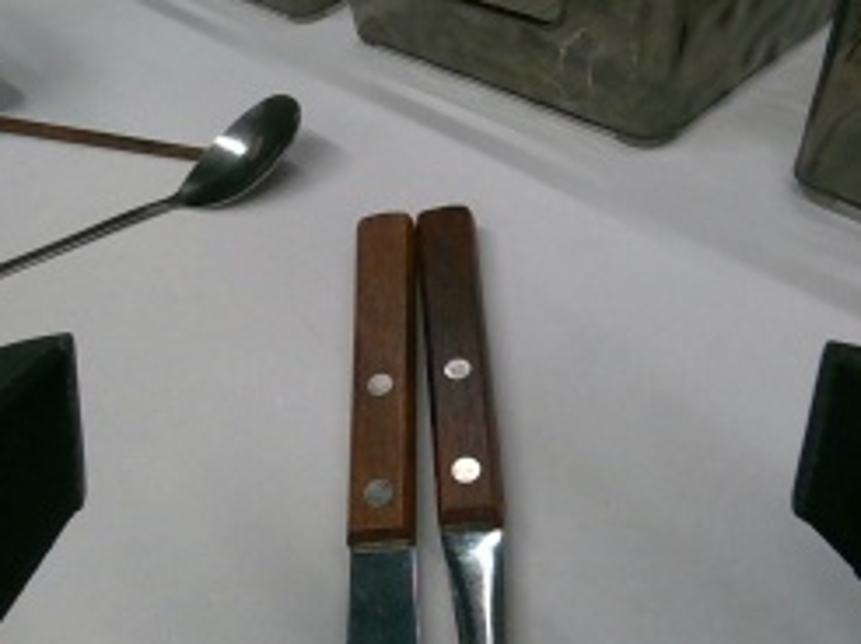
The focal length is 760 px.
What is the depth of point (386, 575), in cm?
14.5
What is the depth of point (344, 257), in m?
0.22
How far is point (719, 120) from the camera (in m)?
0.23
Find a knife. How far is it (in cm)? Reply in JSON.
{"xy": [467, 442], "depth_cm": 15.8}
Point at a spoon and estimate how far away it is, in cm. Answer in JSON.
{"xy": [232, 166], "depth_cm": 24.6}
